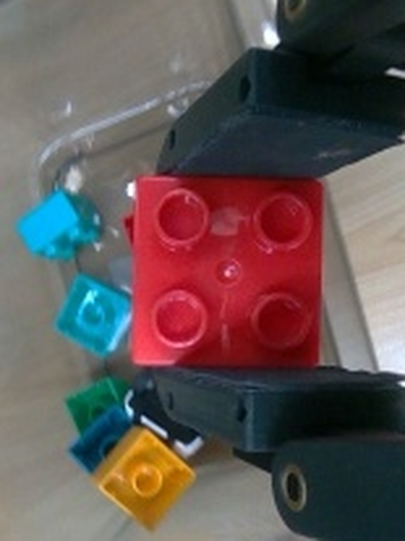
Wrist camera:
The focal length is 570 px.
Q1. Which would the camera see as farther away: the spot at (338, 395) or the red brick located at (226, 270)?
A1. red brick located at (226, 270)

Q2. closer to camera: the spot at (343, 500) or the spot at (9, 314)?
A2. spot at (343, 500)

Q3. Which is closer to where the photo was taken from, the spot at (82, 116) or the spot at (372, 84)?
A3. spot at (372, 84)

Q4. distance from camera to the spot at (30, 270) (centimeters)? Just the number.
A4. 32.6

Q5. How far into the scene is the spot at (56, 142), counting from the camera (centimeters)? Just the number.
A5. 32.6

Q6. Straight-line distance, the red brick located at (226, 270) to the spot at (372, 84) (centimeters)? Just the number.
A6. 4.0

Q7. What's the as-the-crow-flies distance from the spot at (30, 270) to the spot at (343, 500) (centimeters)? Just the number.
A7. 29.1

